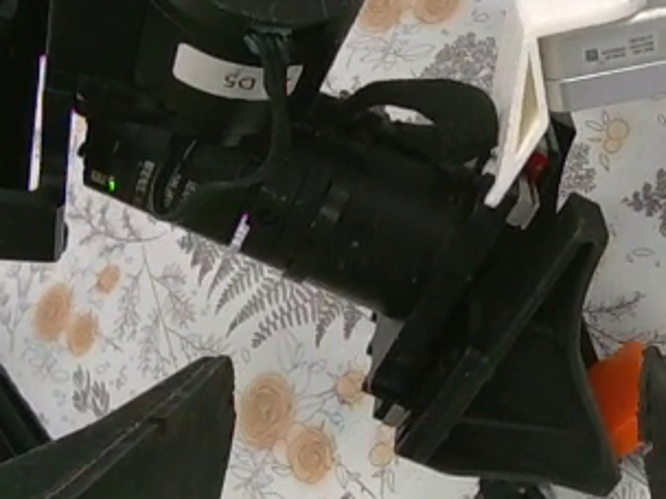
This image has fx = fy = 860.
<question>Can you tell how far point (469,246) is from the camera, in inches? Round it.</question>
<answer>10 inches</answer>
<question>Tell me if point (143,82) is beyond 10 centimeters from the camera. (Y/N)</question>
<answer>Y</answer>
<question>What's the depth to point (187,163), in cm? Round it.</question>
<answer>25 centimeters</answer>
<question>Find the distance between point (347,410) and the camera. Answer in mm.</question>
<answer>423 millimeters</answer>
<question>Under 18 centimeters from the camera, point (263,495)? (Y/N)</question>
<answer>N</answer>
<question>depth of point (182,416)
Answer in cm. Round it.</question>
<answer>12 centimeters</answer>
